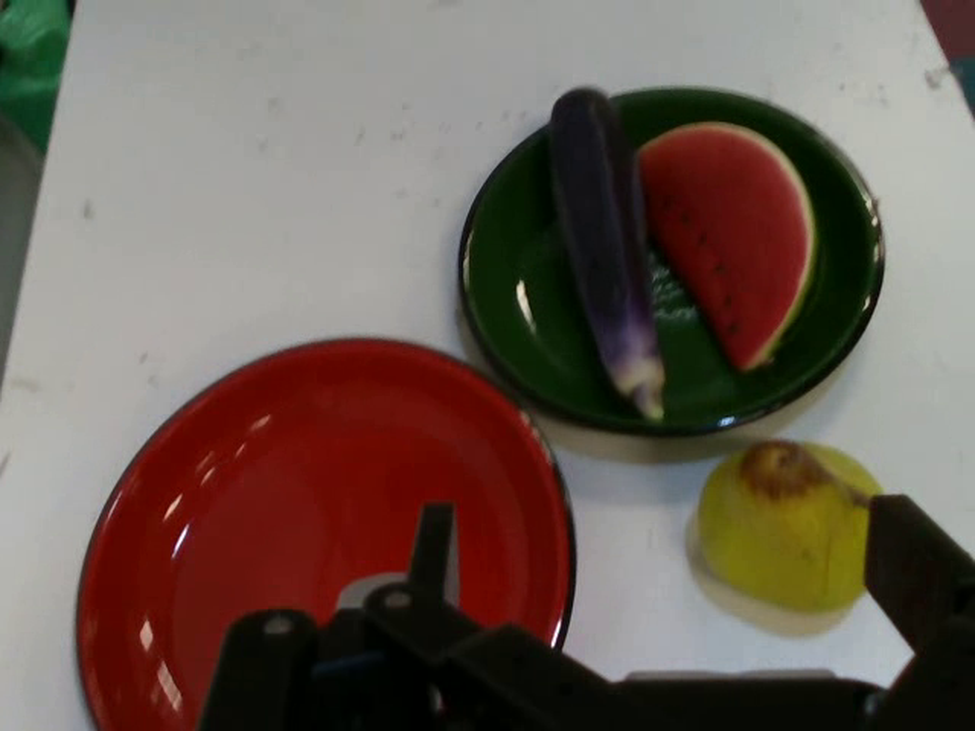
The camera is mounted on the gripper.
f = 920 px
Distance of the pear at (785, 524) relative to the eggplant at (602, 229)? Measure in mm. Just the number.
192
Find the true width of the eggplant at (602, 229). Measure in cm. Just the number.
4.2
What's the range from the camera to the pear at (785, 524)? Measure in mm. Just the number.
371
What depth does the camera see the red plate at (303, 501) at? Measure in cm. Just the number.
49.1
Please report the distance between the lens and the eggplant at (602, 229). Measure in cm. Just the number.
49.3
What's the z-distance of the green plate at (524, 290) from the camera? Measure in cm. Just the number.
53.1
